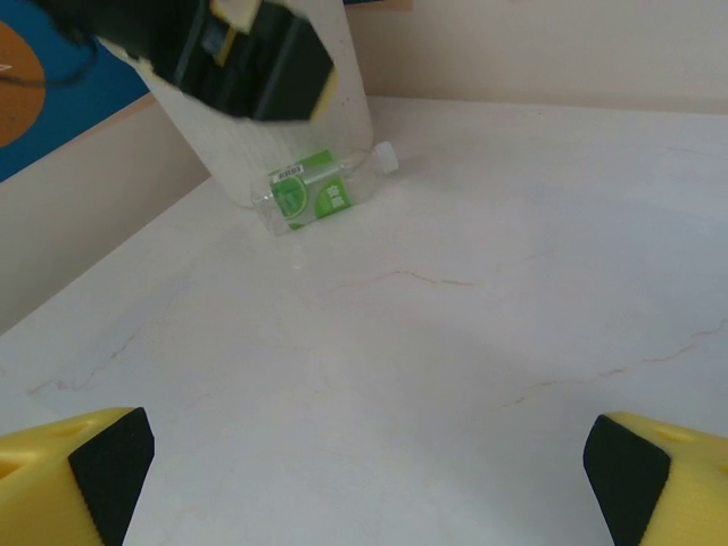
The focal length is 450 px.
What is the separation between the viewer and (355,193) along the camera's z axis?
0.49 metres

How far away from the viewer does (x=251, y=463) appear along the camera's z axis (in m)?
0.31

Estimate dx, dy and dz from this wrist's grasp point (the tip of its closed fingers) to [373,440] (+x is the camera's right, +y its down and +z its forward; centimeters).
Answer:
(0.6, 7.7, 20.0)

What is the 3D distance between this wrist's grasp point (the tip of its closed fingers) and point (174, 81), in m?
0.21

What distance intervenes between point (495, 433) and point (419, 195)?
0.27m

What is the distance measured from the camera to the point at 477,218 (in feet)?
1.37

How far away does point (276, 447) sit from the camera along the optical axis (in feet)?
1.02

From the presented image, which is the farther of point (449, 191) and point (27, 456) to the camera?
point (449, 191)

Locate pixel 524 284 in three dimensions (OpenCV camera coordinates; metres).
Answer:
(0.126, 0.009, 0.346)

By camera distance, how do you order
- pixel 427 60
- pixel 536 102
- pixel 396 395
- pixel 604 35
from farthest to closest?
pixel 427 60 → pixel 536 102 → pixel 604 35 → pixel 396 395

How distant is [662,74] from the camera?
16.91 inches

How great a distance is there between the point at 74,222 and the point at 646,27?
712 mm

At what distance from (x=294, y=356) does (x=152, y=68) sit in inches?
8.94

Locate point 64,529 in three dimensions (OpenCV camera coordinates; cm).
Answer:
(-4.7, 4.0, 7.0)

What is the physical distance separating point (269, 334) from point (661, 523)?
1.142 feet

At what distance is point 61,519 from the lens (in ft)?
0.23

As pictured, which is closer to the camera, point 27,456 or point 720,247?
point 27,456

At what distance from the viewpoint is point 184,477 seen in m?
0.32

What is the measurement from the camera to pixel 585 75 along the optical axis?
1.566 feet

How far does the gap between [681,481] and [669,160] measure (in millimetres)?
413

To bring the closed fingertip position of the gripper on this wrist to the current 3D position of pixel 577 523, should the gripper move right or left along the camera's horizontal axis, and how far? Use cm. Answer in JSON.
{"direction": "right", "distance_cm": 10.9}

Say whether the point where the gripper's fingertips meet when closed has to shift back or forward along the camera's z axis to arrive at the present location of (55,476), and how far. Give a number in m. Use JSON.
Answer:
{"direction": "back", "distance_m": 0.026}

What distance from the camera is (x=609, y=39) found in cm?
44.0

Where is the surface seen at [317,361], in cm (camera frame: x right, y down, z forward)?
(-3.5, 7.0, 35.6)

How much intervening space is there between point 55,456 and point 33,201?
64.1cm

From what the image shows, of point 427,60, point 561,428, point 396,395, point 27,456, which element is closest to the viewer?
point 27,456
